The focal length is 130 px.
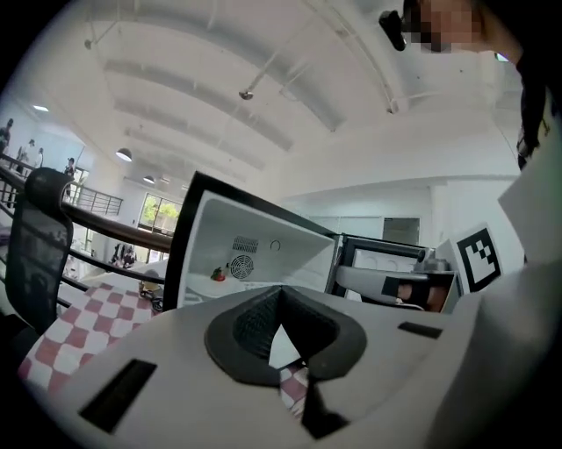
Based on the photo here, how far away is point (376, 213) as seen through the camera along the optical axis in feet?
9.270

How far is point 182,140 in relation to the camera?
3106 millimetres

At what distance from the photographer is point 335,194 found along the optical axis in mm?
2375

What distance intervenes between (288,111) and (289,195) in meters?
1.883

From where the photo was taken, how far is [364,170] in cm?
180.5

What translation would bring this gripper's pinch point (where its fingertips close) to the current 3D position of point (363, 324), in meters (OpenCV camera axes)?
(0.033, -0.003, -0.061)

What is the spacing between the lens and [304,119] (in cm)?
243.6

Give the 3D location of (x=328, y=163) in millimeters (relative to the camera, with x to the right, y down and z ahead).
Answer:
(951, -1171, 2389)

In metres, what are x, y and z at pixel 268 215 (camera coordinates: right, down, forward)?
(-0.022, -0.014, 0.234)

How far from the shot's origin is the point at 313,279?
402 millimetres

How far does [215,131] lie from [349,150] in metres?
3.350

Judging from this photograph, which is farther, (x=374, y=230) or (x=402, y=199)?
(x=374, y=230)

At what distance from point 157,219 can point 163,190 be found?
1.031 m

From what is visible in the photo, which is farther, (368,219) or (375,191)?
(368,219)

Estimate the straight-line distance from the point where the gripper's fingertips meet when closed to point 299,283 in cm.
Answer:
37.1

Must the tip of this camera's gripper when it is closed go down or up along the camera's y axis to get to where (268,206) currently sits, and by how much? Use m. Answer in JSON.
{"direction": "up", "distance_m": 0.083}

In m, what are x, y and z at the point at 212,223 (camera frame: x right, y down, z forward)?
(-0.195, 0.001, 0.359)

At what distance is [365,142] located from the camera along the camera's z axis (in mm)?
1837

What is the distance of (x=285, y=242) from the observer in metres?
0.526

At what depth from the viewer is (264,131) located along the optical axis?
299.6 cm

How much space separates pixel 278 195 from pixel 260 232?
3.028 meters

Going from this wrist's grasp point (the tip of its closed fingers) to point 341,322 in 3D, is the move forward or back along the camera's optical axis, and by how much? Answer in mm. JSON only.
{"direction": "back", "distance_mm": 55}

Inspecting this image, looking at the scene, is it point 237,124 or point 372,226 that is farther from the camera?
point 372,226

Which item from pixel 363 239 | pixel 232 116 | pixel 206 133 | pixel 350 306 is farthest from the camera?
pixel 206 133

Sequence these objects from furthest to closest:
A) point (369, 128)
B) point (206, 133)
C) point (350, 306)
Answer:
point (206, 133) > point (369, 128) > point (350, 306)

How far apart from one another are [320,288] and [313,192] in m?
2.392

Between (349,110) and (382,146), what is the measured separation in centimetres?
94.9
